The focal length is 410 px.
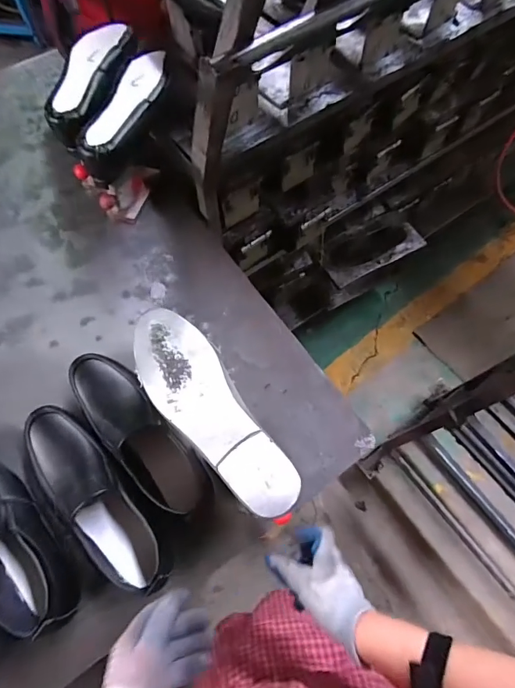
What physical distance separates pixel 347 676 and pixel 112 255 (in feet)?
2.438

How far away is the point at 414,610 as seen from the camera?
118.5cm

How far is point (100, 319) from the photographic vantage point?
2.364 ft

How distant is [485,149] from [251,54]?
1269 mm

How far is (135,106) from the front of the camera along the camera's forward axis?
2.280 ft

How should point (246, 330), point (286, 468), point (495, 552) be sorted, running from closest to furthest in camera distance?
point (286, 468)
point (246, 330)
point (495, 552)

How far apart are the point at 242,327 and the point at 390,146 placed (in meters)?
0.751

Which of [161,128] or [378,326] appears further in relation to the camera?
[378,326]

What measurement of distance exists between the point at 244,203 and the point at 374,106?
0.378 metres

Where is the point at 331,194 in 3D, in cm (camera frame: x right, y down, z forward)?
(18.9, -38.1, 105.4)

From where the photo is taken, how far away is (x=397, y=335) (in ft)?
4.950

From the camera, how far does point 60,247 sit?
784mm

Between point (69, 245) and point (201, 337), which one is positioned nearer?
point (201, 337)

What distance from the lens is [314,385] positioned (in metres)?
0.684

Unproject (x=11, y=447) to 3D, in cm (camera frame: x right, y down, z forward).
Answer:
(-37.2, 15.6, 62.7)

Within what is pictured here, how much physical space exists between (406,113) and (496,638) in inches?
56.37

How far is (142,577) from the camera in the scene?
0.563 m

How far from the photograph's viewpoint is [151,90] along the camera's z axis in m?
0.711

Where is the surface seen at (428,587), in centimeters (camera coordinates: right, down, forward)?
(50.1, 71.1, 121.3)

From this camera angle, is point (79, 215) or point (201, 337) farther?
point (79, 215)

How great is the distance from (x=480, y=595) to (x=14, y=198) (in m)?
1.541

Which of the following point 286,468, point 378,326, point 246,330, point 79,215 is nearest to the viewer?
point 286,468

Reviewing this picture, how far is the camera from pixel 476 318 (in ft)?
4.983
